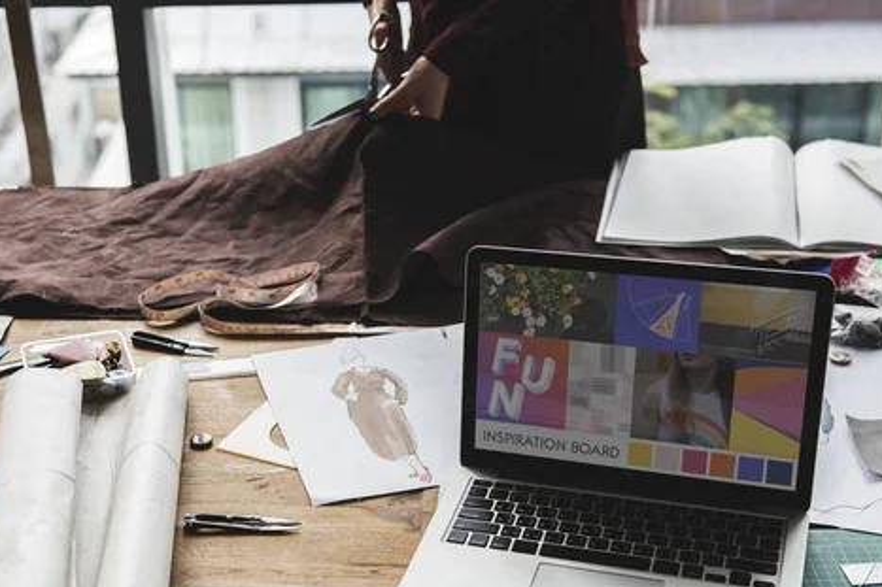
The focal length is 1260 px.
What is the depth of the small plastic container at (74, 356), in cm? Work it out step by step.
Opposite edges: (23, 368), (131, 353)
Actual size across the view ≈ 12.5 cm
Size in pixels = √((131 − 23)² + (368 − 353)²) = 109 px
Distance = focal length × actual size ÷ size in pixels = 1260 × 12.5 ÷ 109 = 144.5 cm
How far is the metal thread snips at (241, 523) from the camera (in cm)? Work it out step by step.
Opposite edges: (183, 522), (300, 525)
Actual size across the view ≈ 10.7 cm
Size in pixels = √((300 − 183)² + (525 − 522)²) = 117 px
Distance = focal length × actual size ÷ size in pixels = 1260 × 10.7 ÷ 117 = 115.2 cm
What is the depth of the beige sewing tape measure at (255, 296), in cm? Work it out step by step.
Opposite edges: (149, 325), (397, 327)
Actual size across the view ≈ 31.2 cm
Size in pixels = √((397 − 149)² + (327 − 325)²) = 248 px
Distance = focal length × actual size ÷ size in pixels = 1260 × 31.2 ÷ 248 = 158.5 cm
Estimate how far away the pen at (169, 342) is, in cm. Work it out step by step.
Opposite edges: (131, 337), (216, 352)
Actual size across the view ≈ 10.2 cm
Size in pixels = √((216 − 131)² + (352 − 337)²) = 86 px
Distance = focal length × actual size ÷ size in pixels = 1260 × 10.2 ÷ 86 = 149.4 cm
